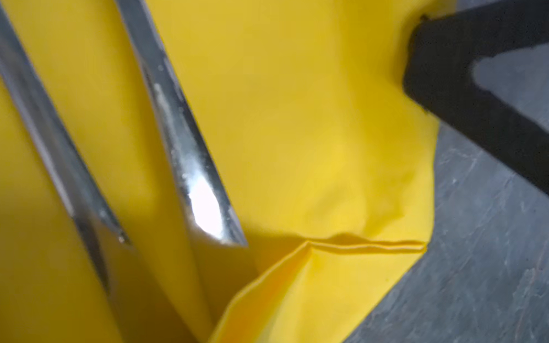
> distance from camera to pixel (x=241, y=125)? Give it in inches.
3.2 inches.
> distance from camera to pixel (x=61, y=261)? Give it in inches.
2.5 inches.
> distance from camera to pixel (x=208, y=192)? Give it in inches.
3.1 inches.
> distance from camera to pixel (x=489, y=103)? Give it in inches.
3.1 inches.
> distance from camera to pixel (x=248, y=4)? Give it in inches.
3.1 inches.
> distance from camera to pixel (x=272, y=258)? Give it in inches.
3.6 inches.
